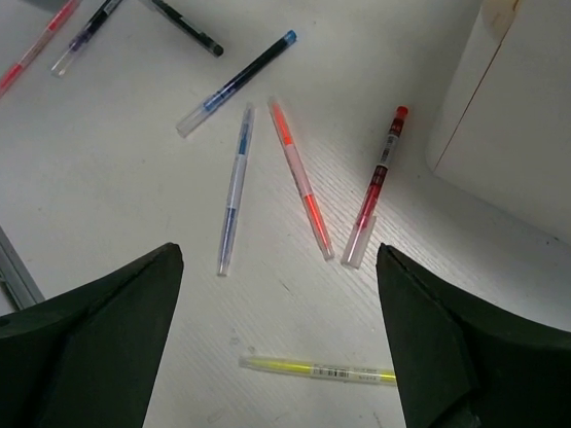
nearer of the yellow pen at (321, 370) and pixel (1, 101): the yellow pen at (321, 370)
distance from camera to pixel (170, 123): 37 cm
pixel (557, 20) camera range: 16 cm
depth reading for pixel (265, 186): 34 cm
